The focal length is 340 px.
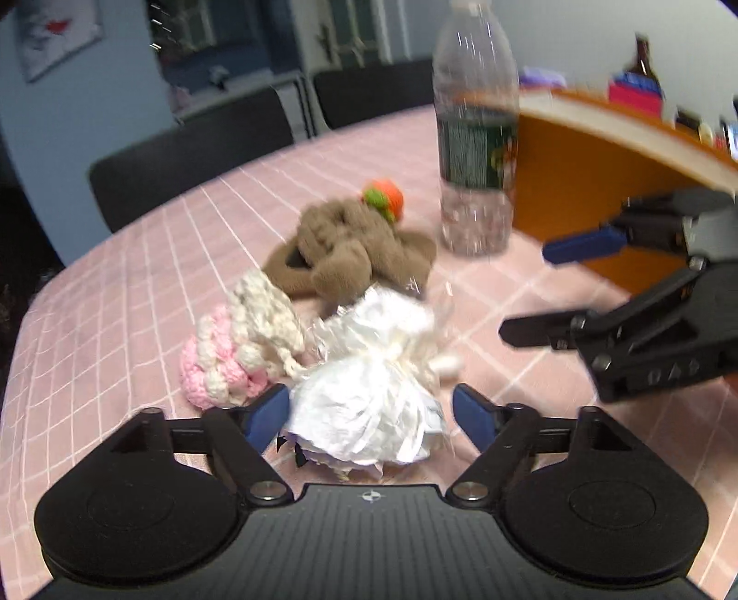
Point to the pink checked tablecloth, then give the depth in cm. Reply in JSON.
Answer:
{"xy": [139, 277], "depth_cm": 33.7}

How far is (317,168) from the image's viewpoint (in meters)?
0.466

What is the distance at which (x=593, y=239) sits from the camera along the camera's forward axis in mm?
166

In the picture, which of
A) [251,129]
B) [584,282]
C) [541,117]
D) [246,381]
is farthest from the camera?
[251,129]

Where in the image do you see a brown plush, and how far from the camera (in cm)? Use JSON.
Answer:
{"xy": [351, 249], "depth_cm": 21.0}

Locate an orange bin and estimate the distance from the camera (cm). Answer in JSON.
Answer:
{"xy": [581, 194], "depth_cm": 21.5}

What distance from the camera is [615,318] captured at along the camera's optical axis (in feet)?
0.338

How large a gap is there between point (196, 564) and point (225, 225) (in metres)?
0.400

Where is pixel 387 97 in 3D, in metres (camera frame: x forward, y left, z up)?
(0.702, -0.042, 0.497)

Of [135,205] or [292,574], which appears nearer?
[292,574]

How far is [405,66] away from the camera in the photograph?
0.692 m

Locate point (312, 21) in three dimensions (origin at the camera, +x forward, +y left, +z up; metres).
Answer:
(1.403, 0.321, 1.605)

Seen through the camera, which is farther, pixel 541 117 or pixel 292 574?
pixel 541 117

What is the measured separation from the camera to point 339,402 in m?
0.135

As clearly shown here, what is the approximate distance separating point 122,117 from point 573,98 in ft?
5.955

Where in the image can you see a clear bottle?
(475, 153)

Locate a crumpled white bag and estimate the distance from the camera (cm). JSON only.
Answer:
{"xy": [369, 397], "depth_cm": 13.6}

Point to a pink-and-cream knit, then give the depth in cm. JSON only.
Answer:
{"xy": [240, 342], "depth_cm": 18.4}

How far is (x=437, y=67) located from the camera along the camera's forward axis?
0.184 meters

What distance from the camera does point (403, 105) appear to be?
0.720 metres

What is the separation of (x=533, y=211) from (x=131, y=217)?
0.623 m

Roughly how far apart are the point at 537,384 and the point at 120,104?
1.912m

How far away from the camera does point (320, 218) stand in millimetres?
255
